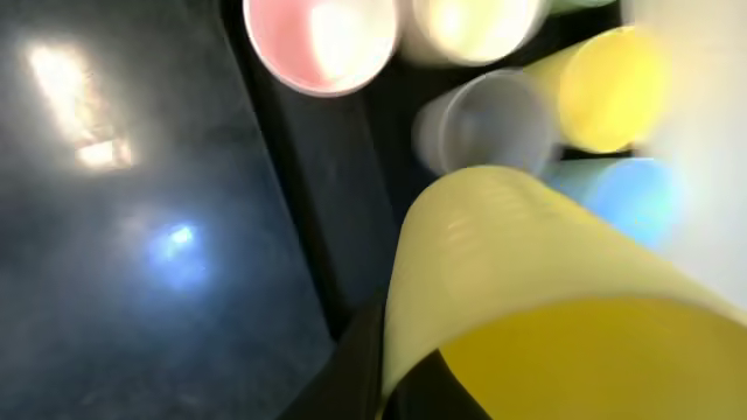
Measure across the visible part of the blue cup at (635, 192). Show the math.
Actual size: about 8.4 cm
Edges: (583, 159), (675, 218)
Size in pixels = sqrt((675 - 583)^2 + (218 - 159)^2) = 109 px
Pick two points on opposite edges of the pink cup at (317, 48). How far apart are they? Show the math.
Actual size: about 7.3 cm
Edges: (253, 48), (395, 48)
Size in pixels = 395 - 253 = 142 px
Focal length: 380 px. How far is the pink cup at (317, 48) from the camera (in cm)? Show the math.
Depth = focal length * actual size / size in pixels = 380 * 7.3 / 142 = 19.5 cm
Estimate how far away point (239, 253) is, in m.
0.286
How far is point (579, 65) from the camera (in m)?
0.240
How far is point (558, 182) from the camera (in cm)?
27.6
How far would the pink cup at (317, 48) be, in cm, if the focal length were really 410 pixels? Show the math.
Depth = focal length * actual size / size in pixels = 410 * 7.3 / 142 = 21.1 cm
